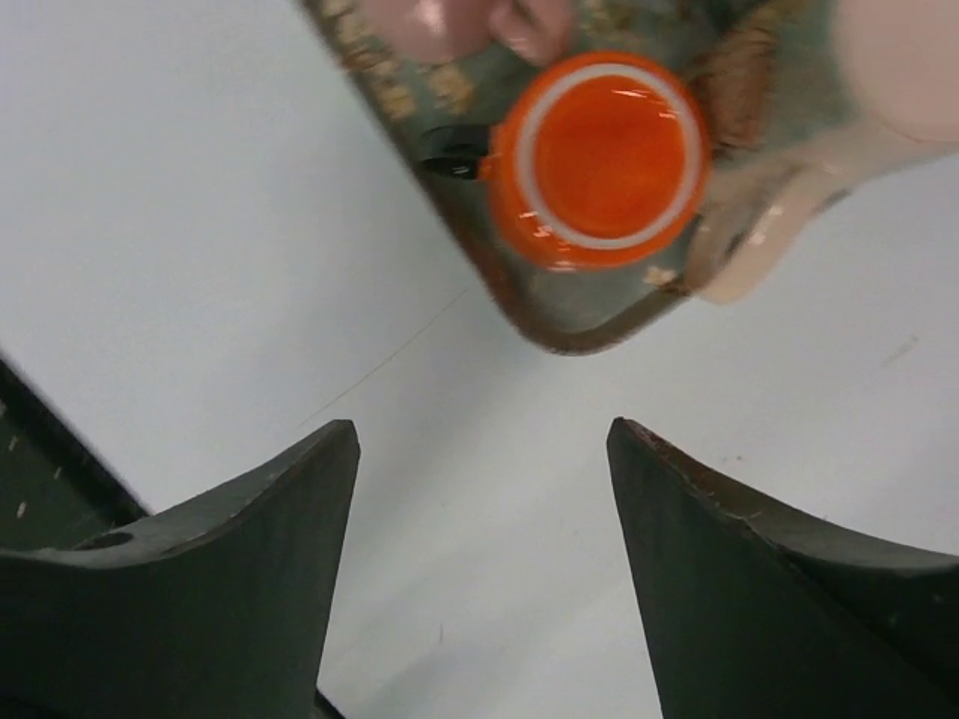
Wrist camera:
Dragging the cream mug at x=827, y=96 to the left in the image: toward the centre or away from the centre?
toward the centre
If the lilac mug at x=430, y=30 and the cream mug at x=827, y=96 swapped places, would the lilac mug at x=430, y=30 end up farther right in the picture?
yes
